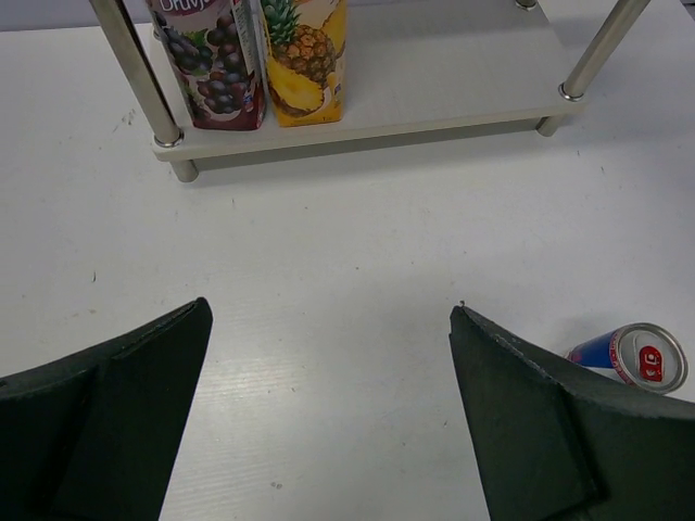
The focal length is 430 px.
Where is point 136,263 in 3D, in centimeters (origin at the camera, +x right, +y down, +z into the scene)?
(-22.3, 0.0, 44.9)

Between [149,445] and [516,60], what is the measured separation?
0.561m

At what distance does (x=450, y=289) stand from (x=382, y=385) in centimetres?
12.6

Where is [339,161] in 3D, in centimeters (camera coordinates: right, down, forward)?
(-0.8, -12.4, 51.5)

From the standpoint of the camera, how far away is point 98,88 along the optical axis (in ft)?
1.776

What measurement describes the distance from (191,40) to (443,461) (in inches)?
16.55

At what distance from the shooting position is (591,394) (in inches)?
2.89

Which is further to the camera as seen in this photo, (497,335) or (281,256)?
(281,256)

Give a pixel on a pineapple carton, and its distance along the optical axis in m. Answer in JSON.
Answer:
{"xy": [305, 55], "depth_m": 0.366}

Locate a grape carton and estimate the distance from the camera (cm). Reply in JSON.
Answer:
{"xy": [212, 65], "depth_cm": 35.9}

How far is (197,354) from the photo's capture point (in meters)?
0.138

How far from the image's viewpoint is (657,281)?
0.473 metres

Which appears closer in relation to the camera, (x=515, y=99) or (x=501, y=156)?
(x=515, y=99)

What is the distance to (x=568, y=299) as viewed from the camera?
0.459m

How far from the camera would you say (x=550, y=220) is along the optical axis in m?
0.497

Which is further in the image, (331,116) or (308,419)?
(331,116)

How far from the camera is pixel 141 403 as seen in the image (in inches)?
3.97

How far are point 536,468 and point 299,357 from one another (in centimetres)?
35.1

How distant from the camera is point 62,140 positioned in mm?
506
